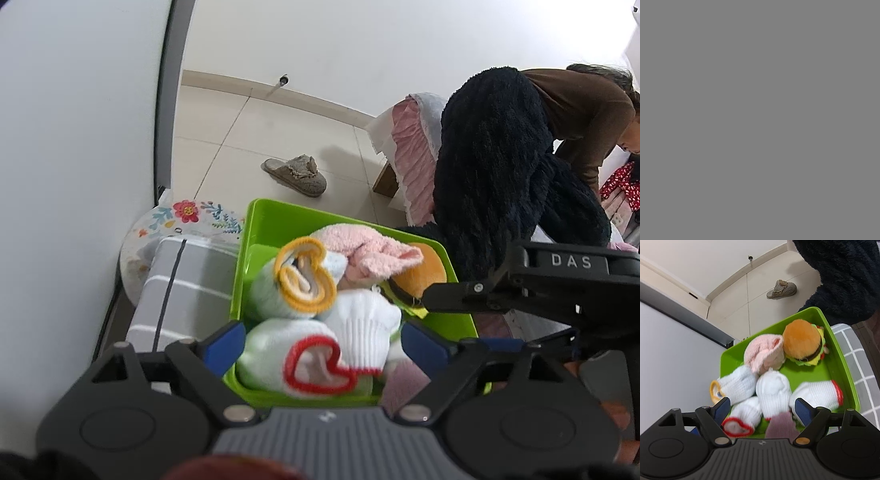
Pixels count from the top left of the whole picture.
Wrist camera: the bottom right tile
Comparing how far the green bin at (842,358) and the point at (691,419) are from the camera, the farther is the green bin at (842,358).
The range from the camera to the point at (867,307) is 181 millimeters.
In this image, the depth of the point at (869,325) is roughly 288 millimeters.
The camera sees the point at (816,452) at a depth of 44 millimeters.
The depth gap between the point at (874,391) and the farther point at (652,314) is 212 millimeters.
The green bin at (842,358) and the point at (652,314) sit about 593 millimeters from each other.
